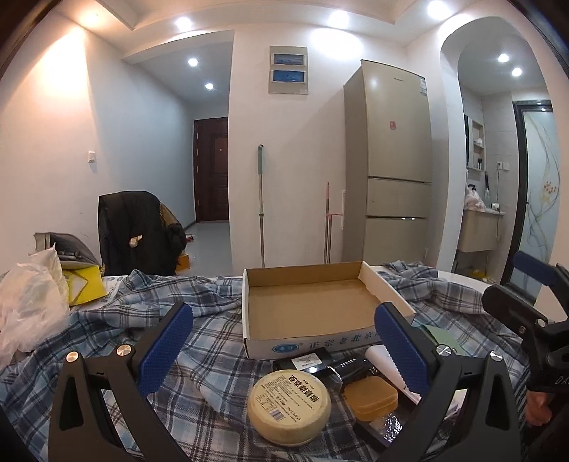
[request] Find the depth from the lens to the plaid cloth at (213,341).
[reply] About 0.27 m
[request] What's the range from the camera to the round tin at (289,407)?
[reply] About 0.14 m
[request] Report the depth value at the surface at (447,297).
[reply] About 0.31 m
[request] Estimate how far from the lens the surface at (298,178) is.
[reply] About 1.67 m
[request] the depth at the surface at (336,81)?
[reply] About 1.44 m
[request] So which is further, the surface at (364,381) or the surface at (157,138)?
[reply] The surface at (157,138)
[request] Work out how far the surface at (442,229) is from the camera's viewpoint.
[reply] About 1.42 m
